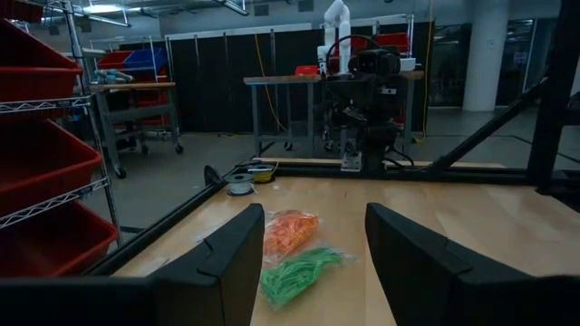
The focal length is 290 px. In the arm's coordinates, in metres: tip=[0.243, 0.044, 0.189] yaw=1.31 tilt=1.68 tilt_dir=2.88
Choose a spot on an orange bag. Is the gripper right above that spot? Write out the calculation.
Orange bag: pixel (293, 226)
Spot straight below the gripper: below the image
Gap right in the image ≈ -0.013 m
Gap up in the image ≈ 0.331 m
Image right, in the arm's axes = (cos(yaw), sin(yaw)) = (cos(1.31), sin(1.31)) = (0.258, 0.966)
Image up, in the arm's axes = (-sin(yaw), cos(yaw)) = (-0.966, 0.258)
Move = gap right * image right + gap up * image up = -0.013 * (0.258, 0.966) + 0.331 * (-0.966, 0.258) = (-0.323, 0.073) m
Target = tip + move = (0.243, 0.044) + (-0.323, 0.073) = (-0.080, 0.117) m
Distance to move = sqrt((-0.323)^2 + 0.073^2) = 0.331 m
Lined up (within 0.02 m)? 0.331 >= 0.02, so no
